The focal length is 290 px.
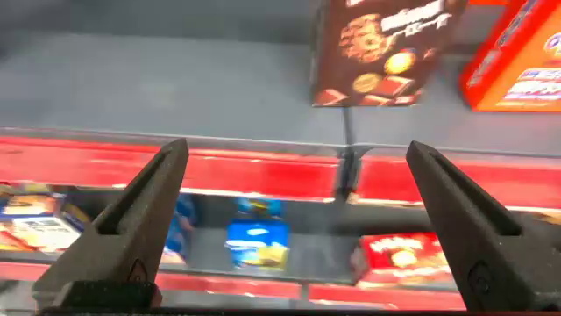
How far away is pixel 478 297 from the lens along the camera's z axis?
81mm

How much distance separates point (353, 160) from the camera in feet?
0.753

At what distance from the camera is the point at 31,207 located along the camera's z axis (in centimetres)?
47.6

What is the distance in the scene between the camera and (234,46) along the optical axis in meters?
0.307

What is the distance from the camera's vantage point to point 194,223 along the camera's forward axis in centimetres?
62.7

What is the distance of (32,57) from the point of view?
29.2 centimetres

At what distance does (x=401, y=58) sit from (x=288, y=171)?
12.1 centimetres

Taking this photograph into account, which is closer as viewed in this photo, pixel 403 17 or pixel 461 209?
pixel 461 209

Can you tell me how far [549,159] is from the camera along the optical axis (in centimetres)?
21.7

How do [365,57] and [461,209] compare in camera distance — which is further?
[365,57]

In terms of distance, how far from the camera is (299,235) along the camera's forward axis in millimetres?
619

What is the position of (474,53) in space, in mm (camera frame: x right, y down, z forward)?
(208, -110, 301)

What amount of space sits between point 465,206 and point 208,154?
0.181 meters

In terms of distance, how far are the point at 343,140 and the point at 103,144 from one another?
0.634 ft

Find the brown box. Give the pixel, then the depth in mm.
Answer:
(380, 48), 207 mm

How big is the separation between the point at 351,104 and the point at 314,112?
0.108 feet

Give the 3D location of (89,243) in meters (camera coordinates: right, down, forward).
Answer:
(-0.048, 0.022, 0.072)

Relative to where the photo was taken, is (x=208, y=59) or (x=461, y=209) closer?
(x=461, y=209)
